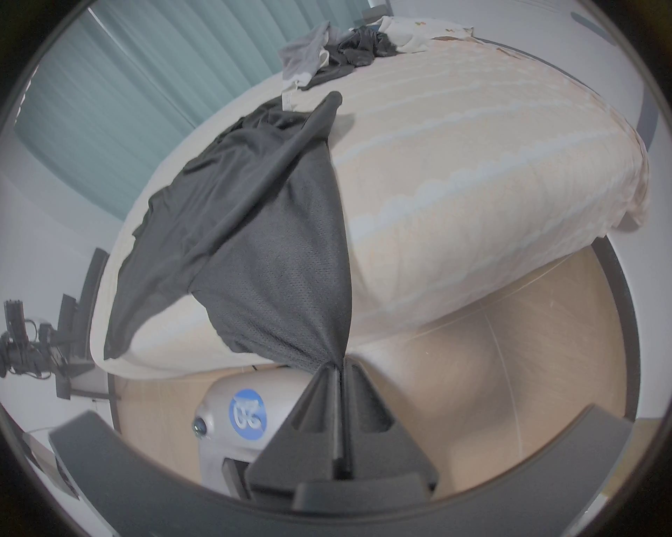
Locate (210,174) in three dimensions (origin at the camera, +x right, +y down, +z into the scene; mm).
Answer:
(-211, -159, 248)

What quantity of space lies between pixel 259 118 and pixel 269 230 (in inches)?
11.14

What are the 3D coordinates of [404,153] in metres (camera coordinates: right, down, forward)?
(0.058, -0.096, 0.130)

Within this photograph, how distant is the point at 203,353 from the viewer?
0.180 meters

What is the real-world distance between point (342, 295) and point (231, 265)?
0.094m

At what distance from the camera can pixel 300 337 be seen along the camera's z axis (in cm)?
10.7

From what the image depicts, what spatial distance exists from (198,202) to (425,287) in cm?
31.2

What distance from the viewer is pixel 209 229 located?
0.555 feet

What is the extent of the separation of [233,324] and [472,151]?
23.6 cm

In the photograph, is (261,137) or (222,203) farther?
(261,137)

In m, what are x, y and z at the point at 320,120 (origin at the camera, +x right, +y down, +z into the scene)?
(-0.014, -0.137, 0.138)

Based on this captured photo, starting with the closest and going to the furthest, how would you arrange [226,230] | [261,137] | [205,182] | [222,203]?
[226,230]
[222,203]
[261,137]
[205,182]

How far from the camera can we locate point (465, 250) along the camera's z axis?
114 mm

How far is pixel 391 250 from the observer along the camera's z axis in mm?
116

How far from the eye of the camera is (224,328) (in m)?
0.133

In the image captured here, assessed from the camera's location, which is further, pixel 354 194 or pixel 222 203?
pixel 222 203

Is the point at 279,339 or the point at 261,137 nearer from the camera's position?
the point at 279,339

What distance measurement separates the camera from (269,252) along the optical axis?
0.406 feet

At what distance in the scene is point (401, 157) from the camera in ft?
0.425

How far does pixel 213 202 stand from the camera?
19.6 centimetres

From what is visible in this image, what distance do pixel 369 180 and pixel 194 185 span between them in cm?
32.5

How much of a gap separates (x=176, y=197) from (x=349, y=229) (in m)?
0.396

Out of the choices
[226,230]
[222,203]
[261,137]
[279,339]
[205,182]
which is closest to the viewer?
[279,339]
